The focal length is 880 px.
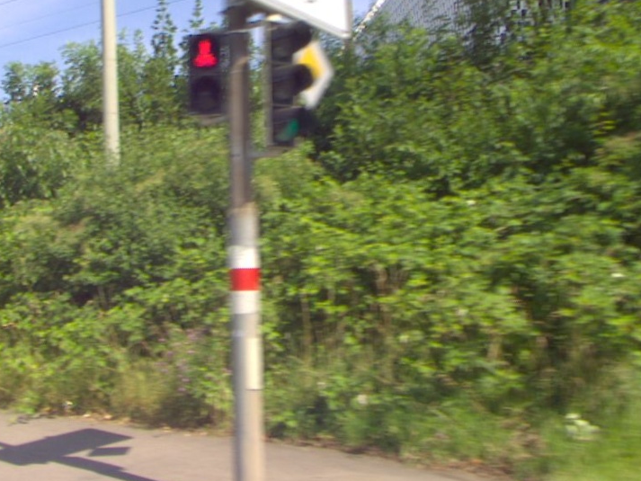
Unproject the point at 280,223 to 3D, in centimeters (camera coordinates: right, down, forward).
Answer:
(-54, -21, 1150)

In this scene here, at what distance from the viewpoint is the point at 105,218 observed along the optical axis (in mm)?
11182

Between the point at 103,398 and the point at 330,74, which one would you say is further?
the point at 103,398

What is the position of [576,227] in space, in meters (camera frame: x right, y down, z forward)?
(2.42, -0.10, 9.21)

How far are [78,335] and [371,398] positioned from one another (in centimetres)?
407

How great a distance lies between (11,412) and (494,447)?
5.46m

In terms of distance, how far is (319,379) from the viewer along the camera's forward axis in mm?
8383

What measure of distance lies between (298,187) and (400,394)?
4492mm

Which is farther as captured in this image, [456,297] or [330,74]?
[456,297]

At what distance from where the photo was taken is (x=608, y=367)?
782 centimetres

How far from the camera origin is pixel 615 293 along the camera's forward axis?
7910 millimetres

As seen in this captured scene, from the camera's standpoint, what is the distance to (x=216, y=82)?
603cm

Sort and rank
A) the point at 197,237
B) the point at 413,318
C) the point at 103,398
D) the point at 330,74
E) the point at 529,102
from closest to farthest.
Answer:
the point at 330,74 < the point at 413,318 < the point at 103,398 < the point at 197,237 < the point at 529,102

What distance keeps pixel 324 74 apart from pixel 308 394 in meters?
3.21

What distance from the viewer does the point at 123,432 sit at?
8801 mm

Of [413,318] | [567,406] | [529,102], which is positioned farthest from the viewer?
[529,102]

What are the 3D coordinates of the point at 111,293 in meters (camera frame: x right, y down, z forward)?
(-2.66, 0.64, 10.92)

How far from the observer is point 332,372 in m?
8.78

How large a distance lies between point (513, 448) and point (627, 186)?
346 cm

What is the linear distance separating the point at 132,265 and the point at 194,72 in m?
5.32

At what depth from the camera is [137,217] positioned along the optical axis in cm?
1072

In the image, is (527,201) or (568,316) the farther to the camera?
(527,201)

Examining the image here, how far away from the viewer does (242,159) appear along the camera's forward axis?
12246 mm
